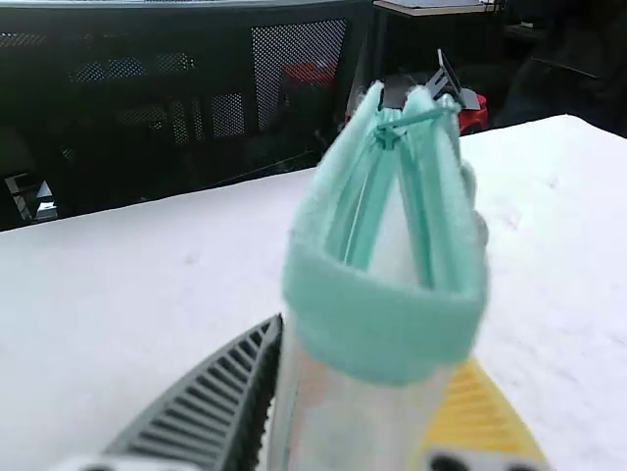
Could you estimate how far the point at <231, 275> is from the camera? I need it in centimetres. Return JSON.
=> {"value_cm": 37.1}
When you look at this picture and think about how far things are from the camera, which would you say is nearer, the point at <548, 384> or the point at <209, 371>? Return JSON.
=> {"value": "point at <209, 371>"}
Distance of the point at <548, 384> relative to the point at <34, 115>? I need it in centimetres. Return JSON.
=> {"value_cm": 60.1}
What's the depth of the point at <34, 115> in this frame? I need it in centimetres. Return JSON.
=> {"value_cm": 53.5}
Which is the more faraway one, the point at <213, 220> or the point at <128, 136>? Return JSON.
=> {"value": "point at <128, 136>"}
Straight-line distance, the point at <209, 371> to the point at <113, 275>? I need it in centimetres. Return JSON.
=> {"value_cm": 30.9}
